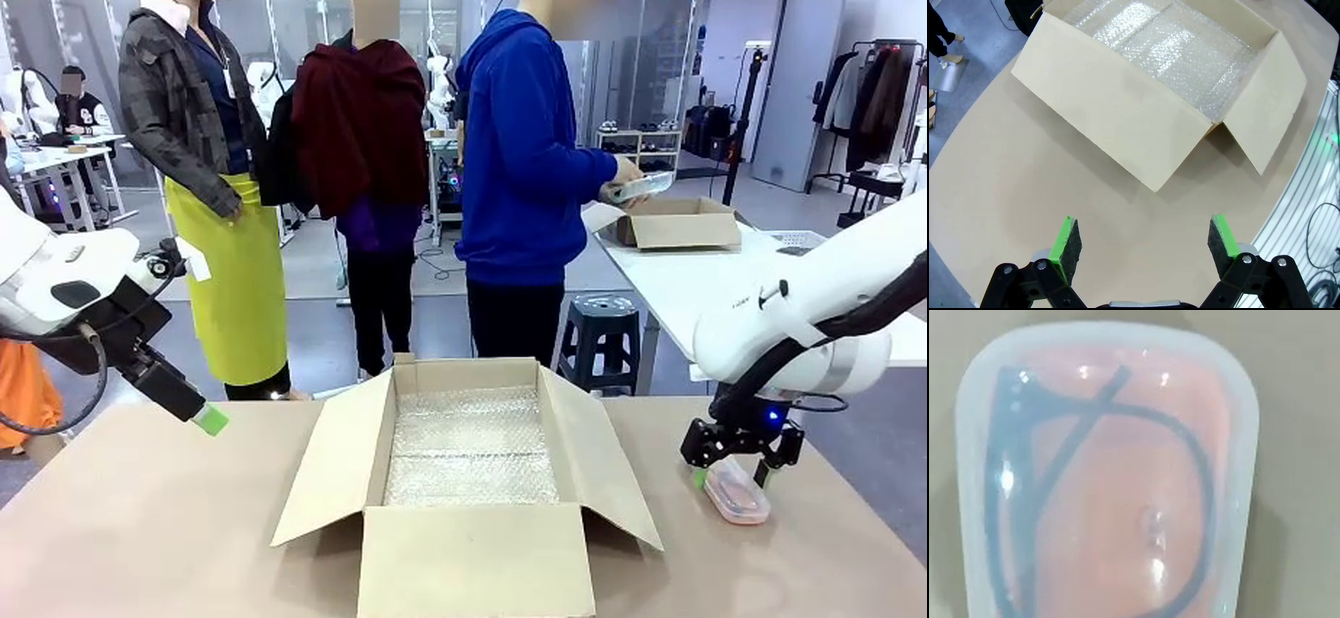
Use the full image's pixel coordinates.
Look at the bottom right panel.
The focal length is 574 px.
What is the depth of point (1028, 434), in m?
0.125
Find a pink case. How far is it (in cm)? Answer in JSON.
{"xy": [1102, 526], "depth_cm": 13.2}
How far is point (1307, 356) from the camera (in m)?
0.127
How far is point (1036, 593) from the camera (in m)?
0.137
